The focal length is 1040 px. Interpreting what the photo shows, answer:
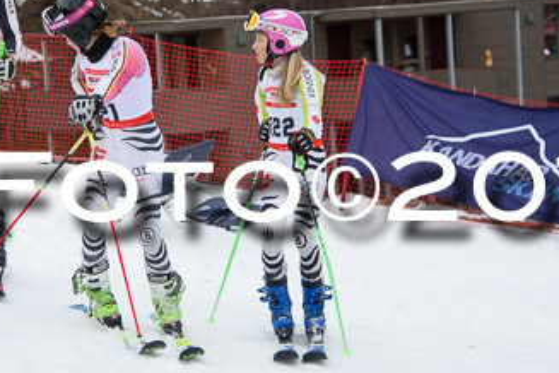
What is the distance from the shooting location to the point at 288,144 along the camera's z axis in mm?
6819

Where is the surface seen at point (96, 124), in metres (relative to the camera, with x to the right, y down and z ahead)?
(-1.13, -0.39, 6.35)

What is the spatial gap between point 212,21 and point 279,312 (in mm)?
18535

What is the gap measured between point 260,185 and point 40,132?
28.9ft

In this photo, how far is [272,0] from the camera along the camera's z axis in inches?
2264

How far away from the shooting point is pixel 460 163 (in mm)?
12468

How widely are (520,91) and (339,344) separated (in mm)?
23006

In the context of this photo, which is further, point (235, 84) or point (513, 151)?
point (235, 84)

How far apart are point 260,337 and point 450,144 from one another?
5.76 metres

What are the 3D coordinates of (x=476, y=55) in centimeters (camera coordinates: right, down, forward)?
(561, -377, 3056)

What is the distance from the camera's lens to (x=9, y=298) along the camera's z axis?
7.23 meters

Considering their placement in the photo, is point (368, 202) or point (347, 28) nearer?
point (368, 202)

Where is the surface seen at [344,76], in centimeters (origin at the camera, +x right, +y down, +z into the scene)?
(140, -240, 2278)

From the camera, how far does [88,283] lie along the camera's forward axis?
680cm

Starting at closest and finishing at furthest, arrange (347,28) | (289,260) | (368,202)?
(289,260) < (368,202) < (347,28)

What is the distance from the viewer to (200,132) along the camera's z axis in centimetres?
1621

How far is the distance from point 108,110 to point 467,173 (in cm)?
691

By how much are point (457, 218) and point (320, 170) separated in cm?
587

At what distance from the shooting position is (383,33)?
102 ft

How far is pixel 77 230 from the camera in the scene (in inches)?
425

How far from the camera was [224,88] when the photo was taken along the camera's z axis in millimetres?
16377

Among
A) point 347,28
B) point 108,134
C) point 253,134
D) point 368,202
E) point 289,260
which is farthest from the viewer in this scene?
point 347,28

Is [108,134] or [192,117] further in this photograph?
[192,117]
